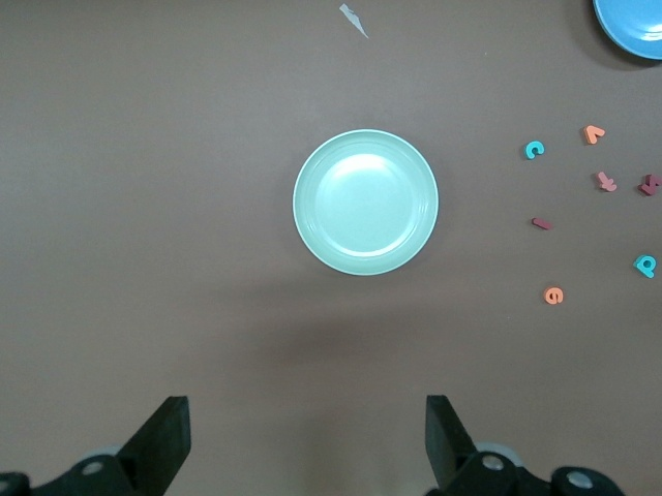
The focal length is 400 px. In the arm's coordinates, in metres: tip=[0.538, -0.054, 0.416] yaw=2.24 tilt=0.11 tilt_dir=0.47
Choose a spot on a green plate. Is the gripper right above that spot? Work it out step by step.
Green plate: at (364, 202)
Where the gripper would land: (333, 239)
Offset right in the image ≈ 0.045 m
Offset up in the image ≈ 0.052 m
Image right, in the arm's axes = (cos(yaw), sin(yaw)) = (cos(2.24), sin(2.24)) = (-0.620, 0.784)
Image up, in the arm's axes = (-sin(yaw), cos(yaw)) = (-0.784, -0.620)
Move = offset right * image right + offset up * image up = 0.045 * (-0.620, 0.784) + 0.052 * (-0.784, -0.620) = (-0.069, 0.003) m
Target = tip + move = (0.538, -0.054) + (-0.069, 0.003) = (0.469, -0.051) m
Length of the move = sqrt((-0.069)^2 + 0.003^2) = 0.069 m
Lined up (within 0.02 m)? 0.069 >= 0.02, so no
